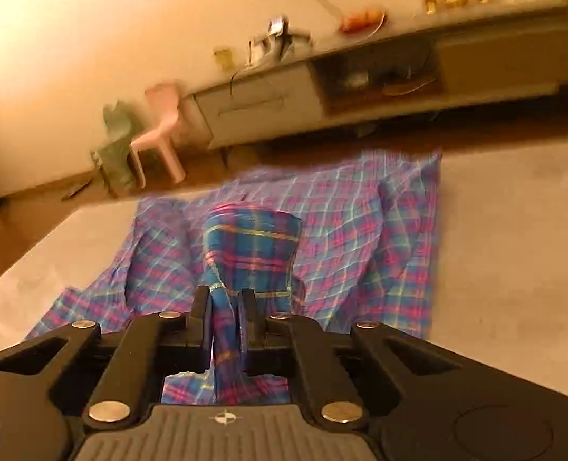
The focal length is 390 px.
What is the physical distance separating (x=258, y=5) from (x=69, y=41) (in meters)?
1.251

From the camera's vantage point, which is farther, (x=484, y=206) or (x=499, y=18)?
(x=499, y=18)

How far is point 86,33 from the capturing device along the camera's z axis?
183.4cm

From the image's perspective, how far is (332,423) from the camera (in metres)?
0.057

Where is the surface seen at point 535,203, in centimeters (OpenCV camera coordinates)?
(20.5, -1.9, 27.2)

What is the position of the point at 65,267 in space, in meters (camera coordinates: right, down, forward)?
(-0.314, 0.057, 0.509)

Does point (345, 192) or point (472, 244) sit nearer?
point (472, 244)

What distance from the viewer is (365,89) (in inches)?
53.85

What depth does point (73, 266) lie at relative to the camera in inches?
19.76

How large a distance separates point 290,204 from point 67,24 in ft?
7.301

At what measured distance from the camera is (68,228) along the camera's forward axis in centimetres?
62.4

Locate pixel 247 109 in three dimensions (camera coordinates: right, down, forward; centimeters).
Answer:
(-14.3, -49.0, 154.2)

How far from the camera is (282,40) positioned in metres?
1.375

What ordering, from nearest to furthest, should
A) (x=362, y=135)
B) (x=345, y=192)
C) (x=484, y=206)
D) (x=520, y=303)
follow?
(x=520, y=303) → (x=484, y=206) → (x=345, y=192) → (x=362, y=135)

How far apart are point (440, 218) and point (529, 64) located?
1099 millimetres

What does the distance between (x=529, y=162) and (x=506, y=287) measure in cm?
14.8

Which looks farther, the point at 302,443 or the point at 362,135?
the point at 362,135

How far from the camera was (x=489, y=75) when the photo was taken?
1094 millimetres

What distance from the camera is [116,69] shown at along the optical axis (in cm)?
194.8

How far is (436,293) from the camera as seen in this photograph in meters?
0.252

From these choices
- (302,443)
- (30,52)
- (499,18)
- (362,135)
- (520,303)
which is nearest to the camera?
(302,443)

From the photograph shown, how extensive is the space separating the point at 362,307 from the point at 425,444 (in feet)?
0.724

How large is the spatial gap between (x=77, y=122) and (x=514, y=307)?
274.5cm
